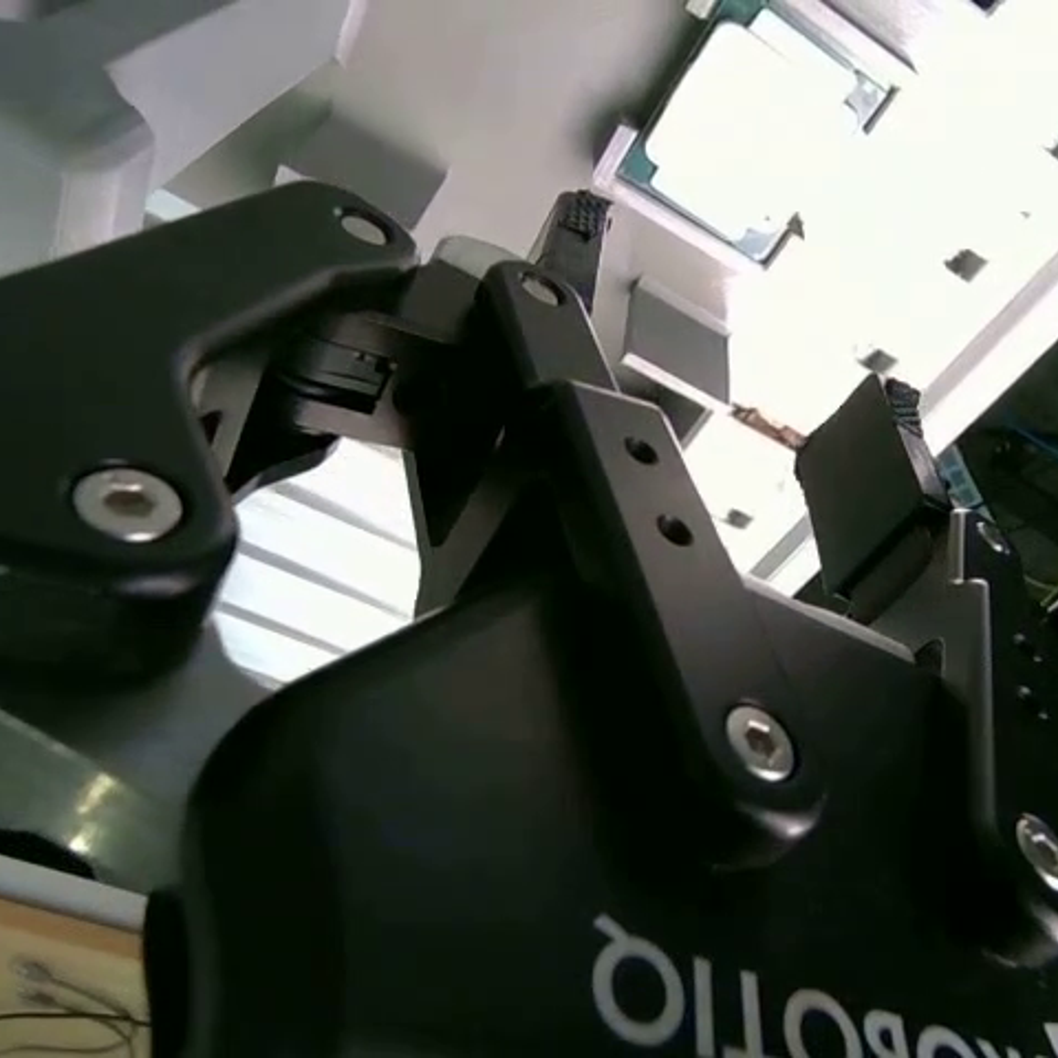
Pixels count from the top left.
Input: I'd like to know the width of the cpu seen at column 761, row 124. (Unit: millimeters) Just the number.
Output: 44
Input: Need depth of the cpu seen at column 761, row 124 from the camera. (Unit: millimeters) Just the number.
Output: 215
